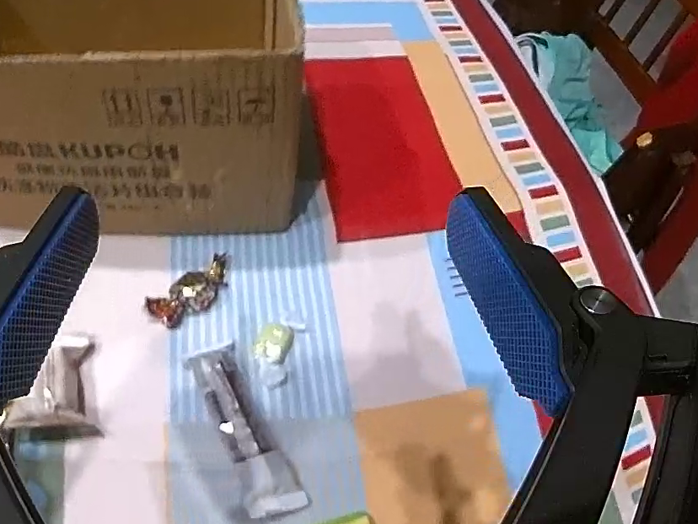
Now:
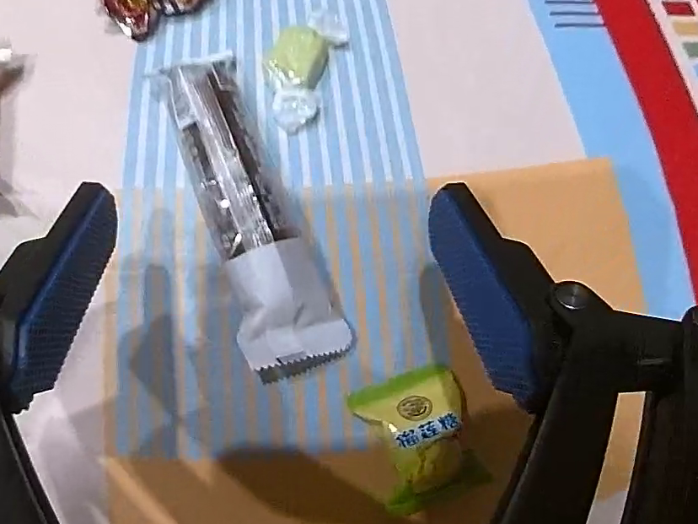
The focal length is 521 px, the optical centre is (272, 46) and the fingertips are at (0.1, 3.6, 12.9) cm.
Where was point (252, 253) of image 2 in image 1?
[249, 460]
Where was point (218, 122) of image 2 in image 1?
[227, 390]
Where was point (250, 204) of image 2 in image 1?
[247, 435]
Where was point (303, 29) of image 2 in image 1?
[276, 324]
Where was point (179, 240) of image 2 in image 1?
[207, 452]
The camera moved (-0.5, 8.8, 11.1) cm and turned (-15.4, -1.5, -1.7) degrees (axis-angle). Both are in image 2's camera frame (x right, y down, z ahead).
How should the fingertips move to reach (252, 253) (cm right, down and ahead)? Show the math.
Match in image 1: (249, 460)
Lens distortion: too large to triangulate
Depth ≈ 13.4 cm
Right of the camera ≈ -0.6 cm
Down from the camera ≈ 5.6 cm
Offset = (right, down, depth) − fingertips = (-0.6, 5.6, 13.4) − (0.1, 3.6, 12.9) = (-0.7, 2.0, 0.5) cm
Between the fingers? no
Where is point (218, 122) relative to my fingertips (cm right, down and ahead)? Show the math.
Match in image 1: (227, 390)
Lens distortion: too large to triangulate
Depth ≈ 15.8 cm
Right of the camera = (x − centre x) × depth / focal length = (218 − 272) × 15.8 / 521 = -1.6 cm
Down from the camera = (y − centre y) × depth / focal length = (122 − 46) × 15.8 / 521 = 2.3 cm
Offset = (right, down, depth) − fingertips = (-1.6, 2.3, 15.8) − (0.1, 3.6, 12.9) = (-1.7, -1.3, 2.9) cm
Between the fingers? no
